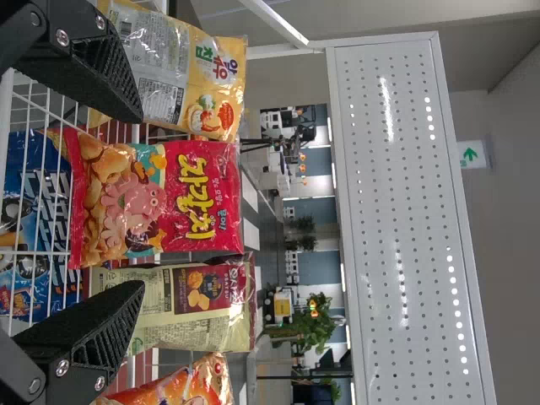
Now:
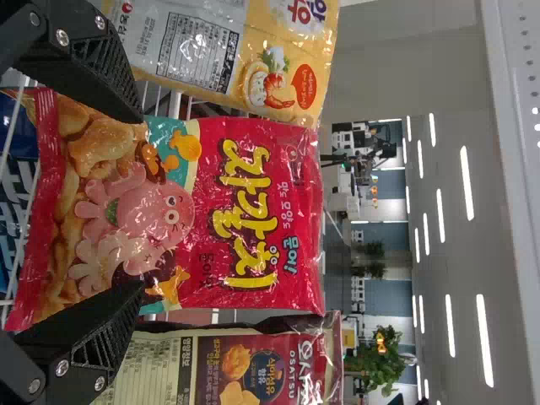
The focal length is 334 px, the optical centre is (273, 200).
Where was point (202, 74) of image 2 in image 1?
[162, 114]
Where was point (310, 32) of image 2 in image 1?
[227, 83]
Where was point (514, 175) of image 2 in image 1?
[341, 169]
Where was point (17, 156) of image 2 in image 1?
[49, 170]
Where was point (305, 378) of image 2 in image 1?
[234, 288]
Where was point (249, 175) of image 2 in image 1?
[195, 175]
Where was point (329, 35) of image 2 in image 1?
[240, 82]
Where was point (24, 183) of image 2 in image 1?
[54, 186]
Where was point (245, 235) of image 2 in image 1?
[195, 210]
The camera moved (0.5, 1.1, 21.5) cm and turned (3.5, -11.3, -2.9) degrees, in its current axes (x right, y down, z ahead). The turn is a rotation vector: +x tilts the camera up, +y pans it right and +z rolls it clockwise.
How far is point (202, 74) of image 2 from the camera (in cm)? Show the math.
Match in image 1: (162, 114)
Lens distortion: small
With the camera's turn undone = (162, 114) rotated by (-3.5, 11.3, 2.9) degrees = (236, 135)
Shift in y = 135 - 74 = 61 px
Pixels from centre = 135 - 200 = -65 px
Depth = (focal length · move down - pixels from centre · move ahead) / shift = (334 · 1.1 - (-65) · 21.5) / 61 = (367.4 - (-1397.5)) / 61 = 1764.9 / 61 = 28.9 cm
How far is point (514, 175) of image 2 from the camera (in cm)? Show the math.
Match in image 1: (341, 169)
Lens distortion: small
With the camera's turn undone = (341, 169) rotated by (-3.5, 11.3, 2.9) degrees = (414, 194)
Shift in x = 414 - 514 = -100 px
Pixels from centre = 414 - 273 = 141 px
Depth = (focal length · move right - pixels from centre · move ahead) / shift = (334 · 0.5 - 141 · 21.5) / (-100) = (167 - 3031.5) / (-100) = -2864.5 / (-100) = 28.6 cm
